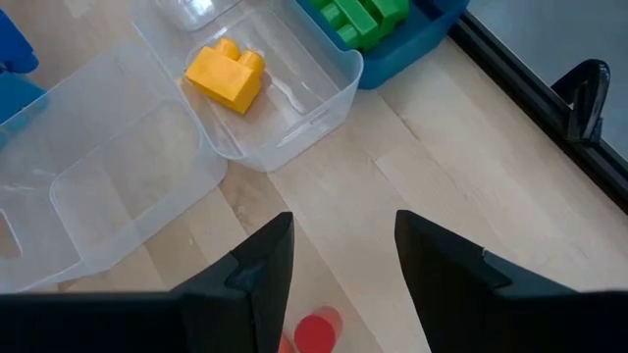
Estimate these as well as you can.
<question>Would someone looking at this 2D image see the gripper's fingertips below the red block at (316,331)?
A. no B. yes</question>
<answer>A</answer>
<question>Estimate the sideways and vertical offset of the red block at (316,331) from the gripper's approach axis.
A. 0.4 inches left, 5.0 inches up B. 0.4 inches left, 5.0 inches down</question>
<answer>B</answer>
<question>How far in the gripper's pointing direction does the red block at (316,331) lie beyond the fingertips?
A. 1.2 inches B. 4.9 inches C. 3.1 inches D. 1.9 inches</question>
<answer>C</answer>
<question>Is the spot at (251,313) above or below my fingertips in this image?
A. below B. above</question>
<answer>A</answer>
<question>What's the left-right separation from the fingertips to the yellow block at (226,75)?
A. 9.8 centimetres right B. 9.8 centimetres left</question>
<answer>B</answer>
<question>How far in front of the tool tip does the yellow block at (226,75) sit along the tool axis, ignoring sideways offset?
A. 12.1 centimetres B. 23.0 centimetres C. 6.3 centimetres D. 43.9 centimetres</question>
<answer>B</answer>
